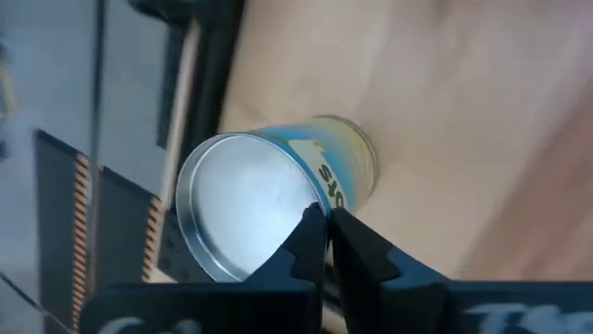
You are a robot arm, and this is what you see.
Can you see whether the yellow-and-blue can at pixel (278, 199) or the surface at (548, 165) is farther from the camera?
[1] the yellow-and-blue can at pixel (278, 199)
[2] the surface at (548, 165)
[2] the surface at (548, 165)
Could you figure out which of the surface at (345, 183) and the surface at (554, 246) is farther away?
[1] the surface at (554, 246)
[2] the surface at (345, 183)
[1] the surface at (554, 246)
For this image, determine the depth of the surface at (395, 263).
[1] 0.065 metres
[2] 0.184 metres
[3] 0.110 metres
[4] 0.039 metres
[1] 0.065 metres
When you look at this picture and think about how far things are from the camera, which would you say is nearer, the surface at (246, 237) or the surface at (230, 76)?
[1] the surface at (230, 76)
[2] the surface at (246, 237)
[2] the surface at (246, 237)
